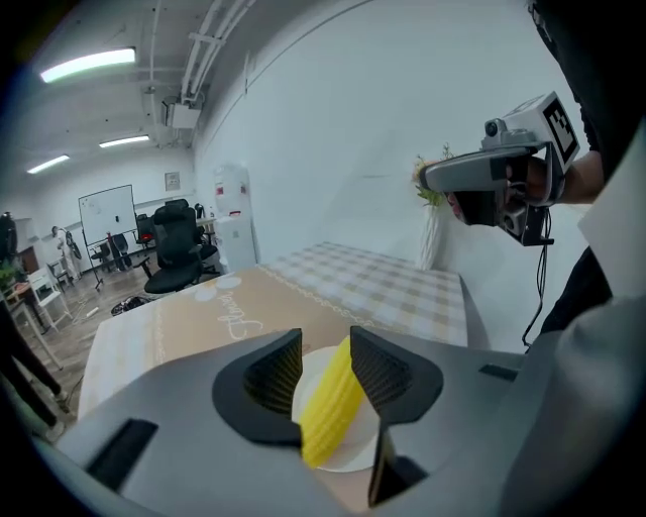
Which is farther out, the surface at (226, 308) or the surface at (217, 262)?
surface at (217, 262)

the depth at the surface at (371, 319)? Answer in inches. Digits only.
10.7

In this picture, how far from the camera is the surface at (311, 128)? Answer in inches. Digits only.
26.1

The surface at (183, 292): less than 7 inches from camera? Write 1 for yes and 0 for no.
0

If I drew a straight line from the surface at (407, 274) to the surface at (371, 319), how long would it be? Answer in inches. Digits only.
9.4

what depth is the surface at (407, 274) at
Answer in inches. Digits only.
17.0

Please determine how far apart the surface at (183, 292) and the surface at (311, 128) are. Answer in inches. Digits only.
35.6

